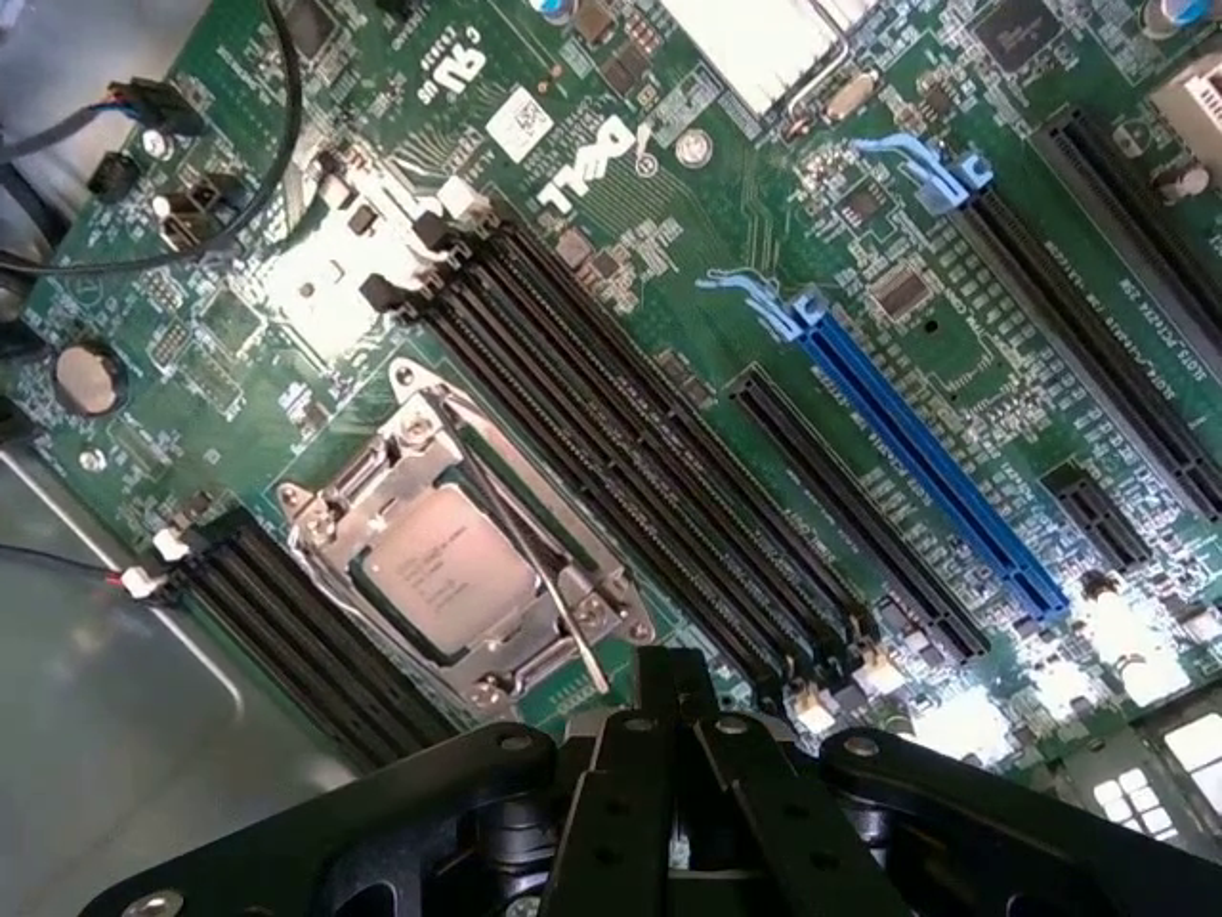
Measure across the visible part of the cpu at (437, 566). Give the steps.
Real size ≈ 4.3 cm
Opposite edges: (392, 519), (496, 629)
Apparent size = √((496 − 392)² + (629 − 519)²) = 151 px
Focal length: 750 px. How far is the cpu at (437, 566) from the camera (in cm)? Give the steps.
Depth = focal length × real size / apparent size = 750 × 4.3 / 151 = 21.4 cm
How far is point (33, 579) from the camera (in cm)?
22.1
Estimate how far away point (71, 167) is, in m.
0.223
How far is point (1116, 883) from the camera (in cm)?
7.3
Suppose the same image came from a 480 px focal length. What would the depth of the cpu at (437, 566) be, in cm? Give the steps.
Depth = focal length × real size / apparent size = 480 × 4.3 / 151 = 13.7 cm
